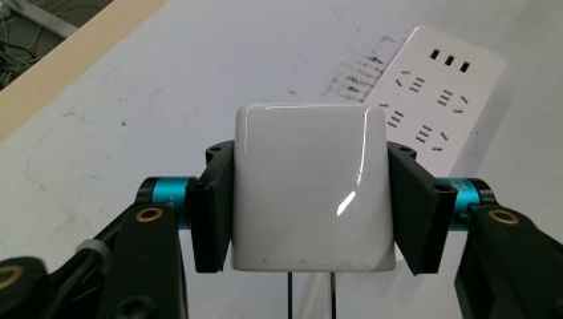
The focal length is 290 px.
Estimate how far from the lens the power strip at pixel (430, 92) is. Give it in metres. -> Roughly 0.248 m.
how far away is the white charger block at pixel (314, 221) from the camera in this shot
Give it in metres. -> Roughly 0.089 m.
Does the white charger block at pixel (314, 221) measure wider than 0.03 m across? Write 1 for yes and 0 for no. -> 1
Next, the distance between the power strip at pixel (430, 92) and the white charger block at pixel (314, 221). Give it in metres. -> Roughly 0.214 m.
